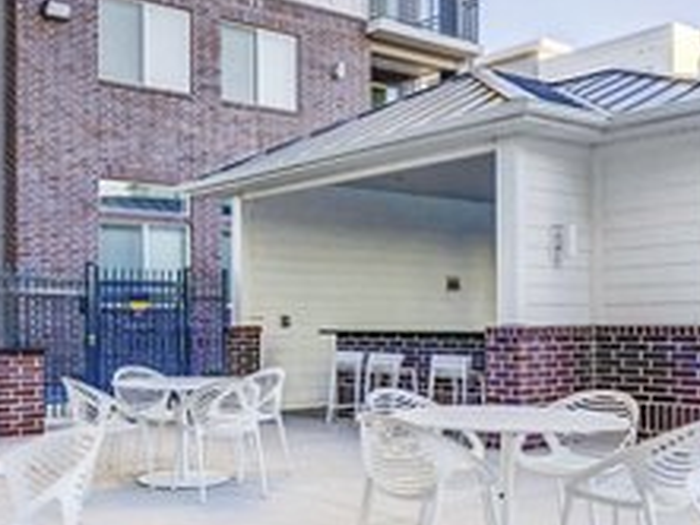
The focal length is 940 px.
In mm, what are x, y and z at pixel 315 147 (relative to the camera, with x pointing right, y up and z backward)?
(-409, 1215, -10332)

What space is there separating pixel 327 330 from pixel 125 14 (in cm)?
525

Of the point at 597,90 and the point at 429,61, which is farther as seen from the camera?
the point at 429,61

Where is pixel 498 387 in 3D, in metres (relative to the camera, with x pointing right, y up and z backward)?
(1.26, -1.10, -8.35)

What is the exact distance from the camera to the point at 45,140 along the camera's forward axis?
12.0m

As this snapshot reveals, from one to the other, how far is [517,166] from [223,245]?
6.23 metres

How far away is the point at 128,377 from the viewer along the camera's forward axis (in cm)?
781

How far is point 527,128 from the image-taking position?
27.3ft

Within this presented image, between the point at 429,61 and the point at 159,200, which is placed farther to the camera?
the point at 429,61

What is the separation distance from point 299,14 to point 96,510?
10.9 metres

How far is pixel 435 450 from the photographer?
395 cm

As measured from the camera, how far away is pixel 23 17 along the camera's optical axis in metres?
12.0

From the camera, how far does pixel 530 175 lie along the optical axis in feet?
28.0

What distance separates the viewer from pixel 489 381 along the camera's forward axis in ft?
27.6

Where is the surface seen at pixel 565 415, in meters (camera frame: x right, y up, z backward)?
(0.95, -0.70, -4.38)

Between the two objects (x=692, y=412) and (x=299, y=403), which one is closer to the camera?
(x=692, y=412)

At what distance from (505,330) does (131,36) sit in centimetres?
745

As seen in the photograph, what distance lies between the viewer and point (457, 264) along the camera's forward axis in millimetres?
13982

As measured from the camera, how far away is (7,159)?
11.9 metres

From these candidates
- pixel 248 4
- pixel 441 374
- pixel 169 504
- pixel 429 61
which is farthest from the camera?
pixel 429 61

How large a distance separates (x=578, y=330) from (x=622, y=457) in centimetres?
525

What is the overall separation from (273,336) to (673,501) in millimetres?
8056

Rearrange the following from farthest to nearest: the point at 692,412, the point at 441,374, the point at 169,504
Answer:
1. the point at 441,374
2. the point at 692,412
3. the point at 169,504
